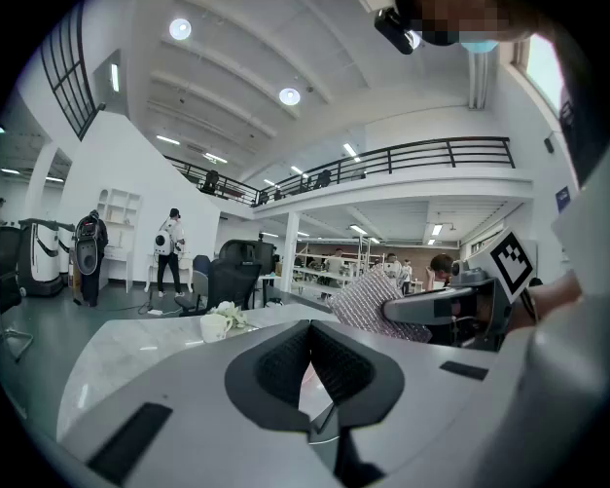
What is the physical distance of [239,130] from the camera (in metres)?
4.054

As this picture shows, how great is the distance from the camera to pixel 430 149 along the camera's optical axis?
2.056 meters

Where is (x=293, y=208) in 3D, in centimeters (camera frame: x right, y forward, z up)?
(-33.2, 409.8, 99.5)

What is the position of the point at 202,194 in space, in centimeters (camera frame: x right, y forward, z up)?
(-254.7, 316.9, 124.9)

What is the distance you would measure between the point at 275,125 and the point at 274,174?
69.35 inches

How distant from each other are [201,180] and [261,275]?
171.22 inches

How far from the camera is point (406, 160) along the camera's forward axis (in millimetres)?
2371

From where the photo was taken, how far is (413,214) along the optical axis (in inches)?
130.94

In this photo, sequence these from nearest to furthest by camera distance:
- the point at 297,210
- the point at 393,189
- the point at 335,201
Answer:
the point at 393,189
the point at 335,201
the point at 297,210

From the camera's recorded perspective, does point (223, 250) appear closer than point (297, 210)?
Yes

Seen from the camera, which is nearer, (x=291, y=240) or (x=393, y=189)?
(x=393, y=189)

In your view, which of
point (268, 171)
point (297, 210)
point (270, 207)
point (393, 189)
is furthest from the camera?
point (268, 171)

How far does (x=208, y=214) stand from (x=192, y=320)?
3.529 m

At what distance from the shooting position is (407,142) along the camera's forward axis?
236.7 cm

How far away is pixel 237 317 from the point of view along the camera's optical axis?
620mm

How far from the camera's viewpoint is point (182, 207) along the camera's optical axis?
2790 millimetres

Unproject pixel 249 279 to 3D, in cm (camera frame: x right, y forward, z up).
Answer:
(-46.6, 117.3, -29.3)

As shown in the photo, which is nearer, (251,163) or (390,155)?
(390,155)

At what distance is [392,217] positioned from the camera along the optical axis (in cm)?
388.1

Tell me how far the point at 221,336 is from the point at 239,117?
18.207 feet

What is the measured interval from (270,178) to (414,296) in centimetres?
610.4

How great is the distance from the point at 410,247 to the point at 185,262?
732.2 centimetres

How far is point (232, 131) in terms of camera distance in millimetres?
4060
